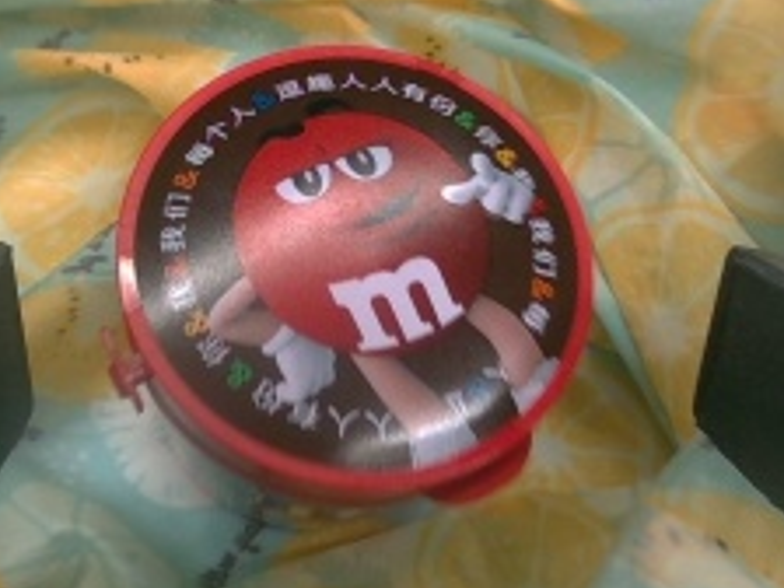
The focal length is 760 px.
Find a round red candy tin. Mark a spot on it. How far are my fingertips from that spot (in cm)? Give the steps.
Where the fingertips would meet: at (379, 314), depth ≈ 11.2 cm
Round red candy tin: at (355, 243), depth ≈ 10.2 cm
Ahead = object depth - fingertip depth = 10.2 - 11.2 = -1.0 cm
Right of the fingertips ≈ -0.4 cm
Down from the fingertips ≈ -1.0 cm
Straight-line distance = √(ahead² + right² + down²) = √((-1.0)² + (-0.4)² + (-1.0)²) = 1.5 cm
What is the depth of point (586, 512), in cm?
15.8
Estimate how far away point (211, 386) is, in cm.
9.2
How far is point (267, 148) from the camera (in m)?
0.11
